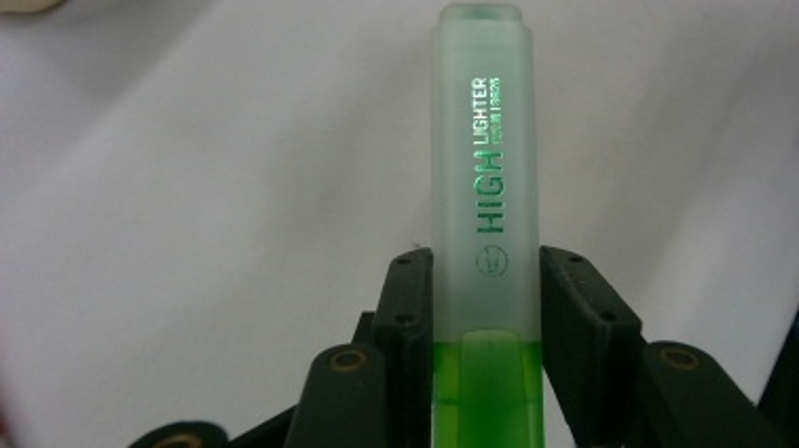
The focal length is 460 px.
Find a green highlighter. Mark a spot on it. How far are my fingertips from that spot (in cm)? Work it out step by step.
Where the fingertips would meet: pixel (486, 284), depth ≈ 11.4 cm
Green highlighter: pixel (487, 362), depth ≈ 8.2 cm
Forward = object depth − fingertip depth = 8.2 − 11.4 = -3.2 cm
Right of the fingertips ≈ -0.3 cm
Down from the fingertips ≈ 1.2 cm
Total distance = √(forward² + right² + down²) = √((-3.2)² + (-0.3)² + 1.2²) = 3.4 cm
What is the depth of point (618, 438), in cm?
7.5
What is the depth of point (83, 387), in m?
0.143
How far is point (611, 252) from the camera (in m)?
0.189
